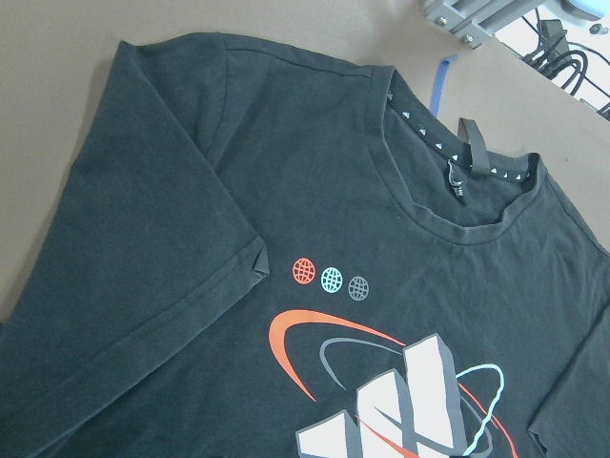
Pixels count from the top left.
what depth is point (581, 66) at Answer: 0.531 meters
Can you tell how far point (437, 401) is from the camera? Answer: 0.344 meters
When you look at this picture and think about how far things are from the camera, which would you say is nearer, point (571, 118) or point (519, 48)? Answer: point (571, 118)
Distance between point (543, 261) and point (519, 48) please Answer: 0.321 meters
